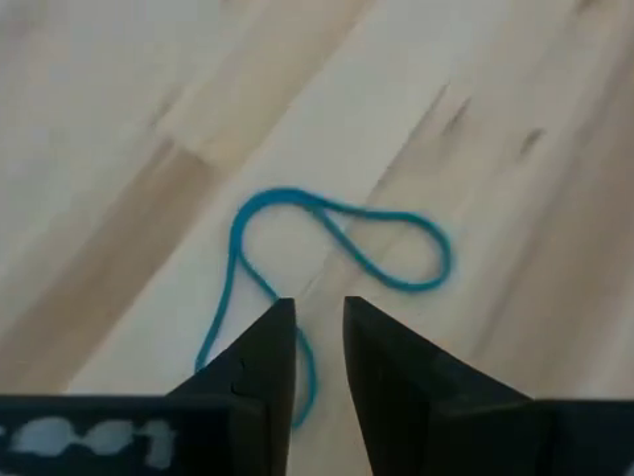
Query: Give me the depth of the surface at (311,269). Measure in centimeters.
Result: Around 14.2 centimeters.
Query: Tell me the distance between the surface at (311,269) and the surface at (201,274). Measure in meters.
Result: I'd say 0.036 meters.
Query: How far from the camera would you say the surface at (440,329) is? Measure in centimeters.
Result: That's 13.8 centimeters.
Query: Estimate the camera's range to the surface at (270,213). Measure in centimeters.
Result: Around 14.8 centimeters.
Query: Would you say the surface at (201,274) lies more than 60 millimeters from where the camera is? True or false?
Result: true
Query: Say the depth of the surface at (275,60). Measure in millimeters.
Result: It's 169 millimeters away.
